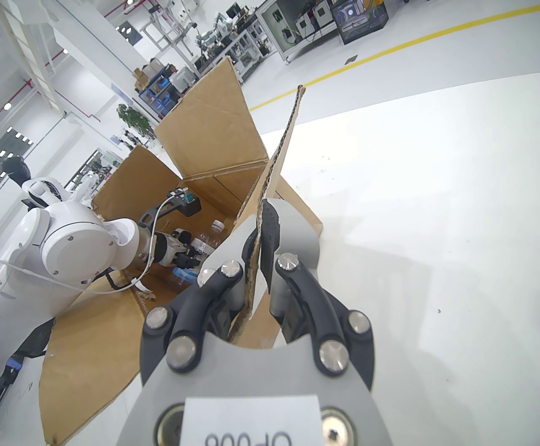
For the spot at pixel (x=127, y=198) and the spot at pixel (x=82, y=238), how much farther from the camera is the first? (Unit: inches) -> About 6.7 in
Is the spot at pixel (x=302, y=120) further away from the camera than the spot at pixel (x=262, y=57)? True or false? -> False
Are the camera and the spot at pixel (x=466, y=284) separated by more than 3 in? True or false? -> True
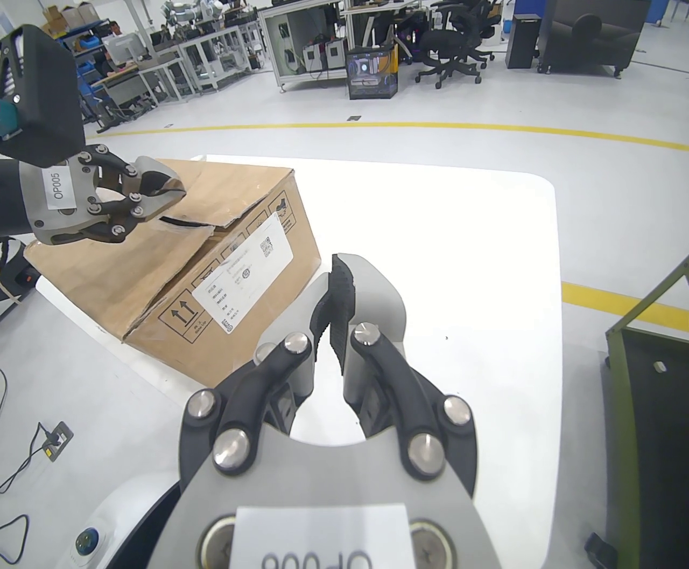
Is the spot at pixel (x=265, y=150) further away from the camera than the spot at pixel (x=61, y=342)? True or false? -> True
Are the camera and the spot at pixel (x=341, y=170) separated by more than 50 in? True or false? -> False
